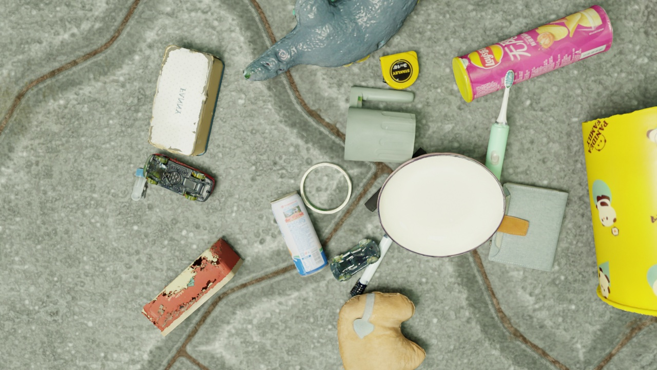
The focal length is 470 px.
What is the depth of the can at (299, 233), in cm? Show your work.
Edge pixels: (283, 195), (316, 272)
Real size across the line of sight ≈ 13.8 cm
Size in the image = √((316 - 283)² + (272 - 195)²) = 84 px
Distance = focal length × real size / size in the image = 470 × 13.8 / 84 = 77.2 cm
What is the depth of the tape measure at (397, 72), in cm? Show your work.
Edge pixels: (382, 74), (419, 67)
Real size across the line of sight ≈ 5.9 cm
Size in the image = √((419 - 382)² + (74 - 67)²) = 38 px
Distance = focal length × real size / size in the image = 470 × 5.9 / 38 = 73.0 cm
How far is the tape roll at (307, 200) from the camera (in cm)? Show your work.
Edge pixels: (299, 186), (352, 186)
Real size across the line of sight ≈ 8.9 cm
Size in the image = 352 - 299 = 53 px
Distance = focal length × real size / size in the image = 470 × 8.9 / 53 = 78.9 cm
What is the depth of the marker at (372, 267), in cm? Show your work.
Edge pixels: (389, 237), (353, 296)
Real size across the line of sight ≈ 11.7 cm
Size in the image = √((389 - 353)² + (296 - 237)²) = 69 px
Distance = focal length × real size / size in the image = 470 × 11.7 / 69 = 79.7 cm
